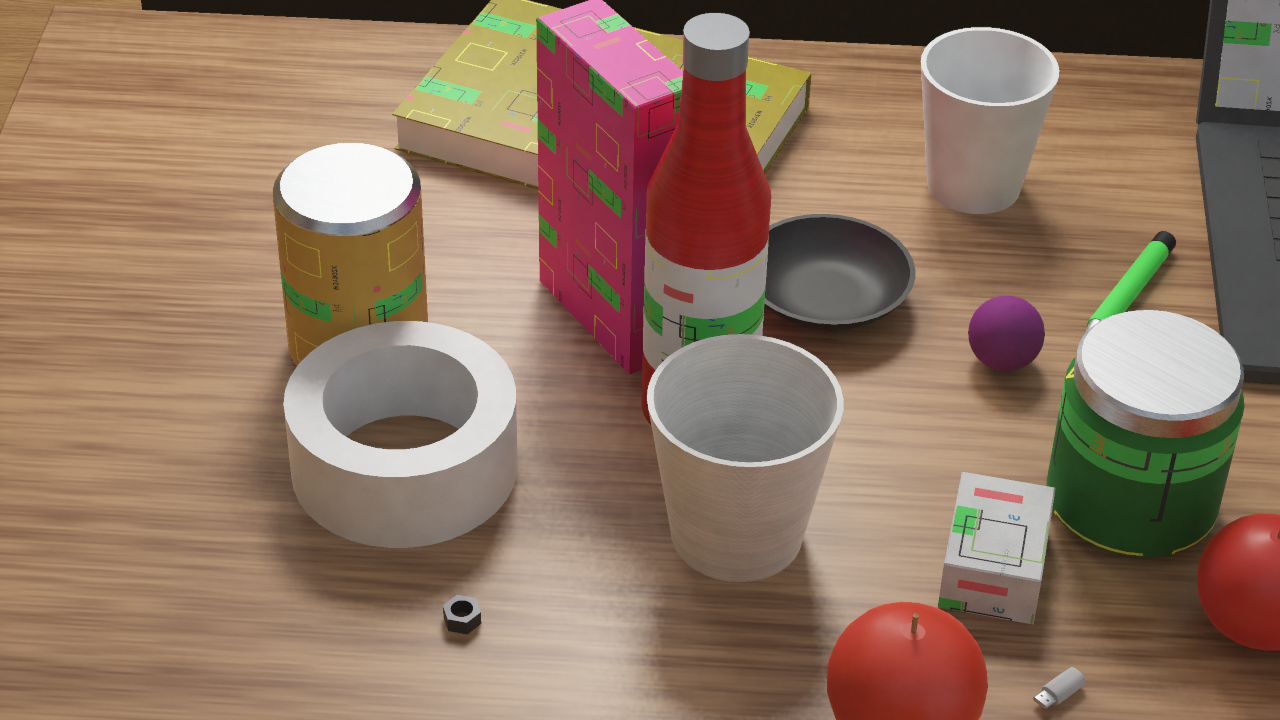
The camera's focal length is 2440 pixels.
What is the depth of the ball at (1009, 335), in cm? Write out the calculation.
Real span ≈ 3.9 cm
Edge pixels: (980, 306), (1033, 359)
Span in pixels = √((1033 − 980)² + (359 − 306)²) = 75 px
Distance = focal length × real span / span in pixels = 2440 × 3.9 / 75 = 126.9 cm
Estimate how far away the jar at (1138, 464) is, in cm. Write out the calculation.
Real span ≈ 11.9 cm
Edge pixels: (1119, 553), (1172, 313)
Span in pixels = √((1172 − 1119)² + (553 − 313)²) = 246 px
Distance = focal length × real span / span in pixels = 2440 × 11.9 / 246 = 118.0 cm
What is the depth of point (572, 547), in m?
1.184
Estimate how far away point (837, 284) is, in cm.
133.1
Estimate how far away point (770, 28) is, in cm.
178.5
